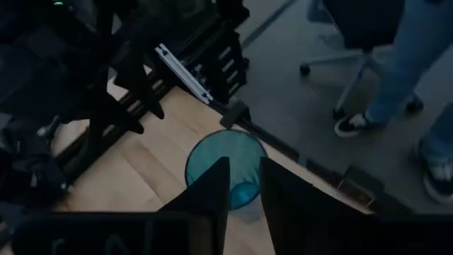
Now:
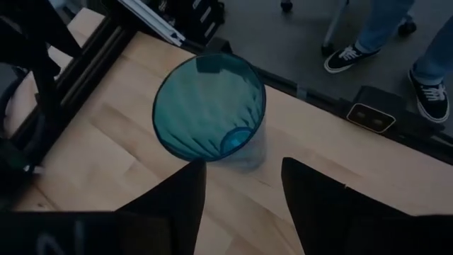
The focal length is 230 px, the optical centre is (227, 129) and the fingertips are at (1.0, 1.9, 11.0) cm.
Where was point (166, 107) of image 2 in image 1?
[196, 163]
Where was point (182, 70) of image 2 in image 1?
[210, 138]
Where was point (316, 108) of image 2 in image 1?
[314, 174]
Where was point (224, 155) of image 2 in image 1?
[234, 207]
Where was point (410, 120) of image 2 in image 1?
[385, 201]
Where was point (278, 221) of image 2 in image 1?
out of view
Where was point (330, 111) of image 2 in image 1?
[326, 179]
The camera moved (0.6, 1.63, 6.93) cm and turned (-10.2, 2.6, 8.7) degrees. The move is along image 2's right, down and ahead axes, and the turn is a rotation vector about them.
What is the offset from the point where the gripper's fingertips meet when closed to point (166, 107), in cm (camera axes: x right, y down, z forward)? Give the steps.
In image 1: (196, 163)
Lens distortion: small
With the camera's turn undone = (196, 163) rotated by (10.2, -2.6, -8.7) degrees = (188, 127)
Shift in x = 188 - 166 = 22 px
Pixels from centre = 188 - 227 = -39 px
Depth = (focal length * move right - pixels from centre * move ahead) / shift = (230 * 0.6 - (-39) * 6.93) / 22 = (138 - (-270.27)) / 22 = 408.27 / 22 = 18.6 cm
Right of the camera = (x - centre x) * depth / focal length = (166 - 227) * 18.6 / 230 = -4.9 cm
Down from the camera = (y - centre y) * depth / focal length = (107 - 129) * 18.6 / 230 = -1.8 cm
From the fingertips = (right, down, depth) - fingertips = (-4.9, -1.8, 18.6) - (1.0, 1.9, 11.0) = (-5.9, -3.7, 7.6) cm
Would the fingertips close on that exact spot? no
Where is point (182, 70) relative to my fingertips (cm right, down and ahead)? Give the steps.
In image 1: (210, 138)
Lens distortion: small
With the camera's turn undone = (210, 138) rotated by (10.2, -2.6, -8.7) degrees = (198, 100)
Shift in y = 100 - 70 = 30 px
Pixels from centre = 100 - 129 = -29 px
Depth = (focal length * move down - pixels from centre * move ahead) / shift = (230 * 1.63 - (-29) * 6.93) / 30 = (374.9 - (-200.97)) / 30 = 575.87 / 30 = 19.2 cm
Right of the camera = (x - centre x) * depth / focal length = (182 - 227) * 19.2 / 230 = -3.8 cm
Down from the camera = (y - centre y) * depth / focal length = (70 - 129) * 19.2 / 230 = -4.9 cm
From the fingertips = (right, down, depth) - fingertips = (-3.8, -4.9, 19.2) - (1.0, 1.9, 11.0) = (-4.8, -6.8, 8.2) cm
Would the fingertips close on that exact spot? no
